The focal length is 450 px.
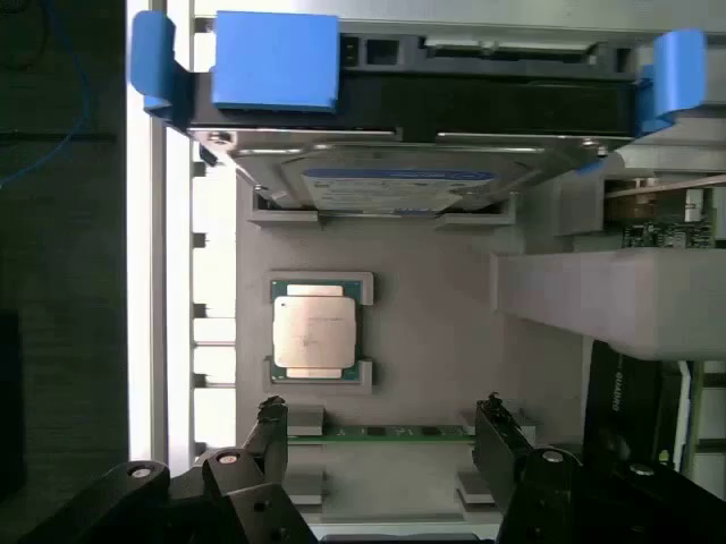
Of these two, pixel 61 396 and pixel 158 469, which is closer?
pixel 158 469

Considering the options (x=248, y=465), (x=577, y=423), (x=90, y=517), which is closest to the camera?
(x=90, y=517)

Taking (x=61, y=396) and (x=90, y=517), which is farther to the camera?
(x=61, y=396)

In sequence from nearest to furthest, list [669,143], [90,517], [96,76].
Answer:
[90,517] < [669,143] < [96,76]

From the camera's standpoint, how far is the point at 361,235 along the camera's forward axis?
0.29 m

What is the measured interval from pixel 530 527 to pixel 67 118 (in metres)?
1.33

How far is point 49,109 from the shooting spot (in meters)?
1.08

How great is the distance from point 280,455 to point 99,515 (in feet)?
0.18

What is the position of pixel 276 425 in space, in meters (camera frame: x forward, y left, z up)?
(0.125, 0.024, -0.042)

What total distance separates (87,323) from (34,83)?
0.60 meters

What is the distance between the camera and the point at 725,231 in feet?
0.60

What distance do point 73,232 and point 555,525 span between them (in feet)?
4.15

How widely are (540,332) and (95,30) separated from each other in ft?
4.16

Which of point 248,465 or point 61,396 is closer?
point 248,465

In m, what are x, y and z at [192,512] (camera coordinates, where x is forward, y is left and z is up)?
(0.090, 0.035, -0.048)

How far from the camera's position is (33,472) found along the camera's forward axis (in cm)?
111.1

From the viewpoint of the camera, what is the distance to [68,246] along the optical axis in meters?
1.09

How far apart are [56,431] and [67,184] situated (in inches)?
24.31

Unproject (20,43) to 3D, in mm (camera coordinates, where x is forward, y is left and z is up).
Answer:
(1084, 836, 573)

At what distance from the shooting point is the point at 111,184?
1.08m

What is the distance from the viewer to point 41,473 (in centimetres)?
111.1

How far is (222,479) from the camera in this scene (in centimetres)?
9.0

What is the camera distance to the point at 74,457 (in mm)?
1109
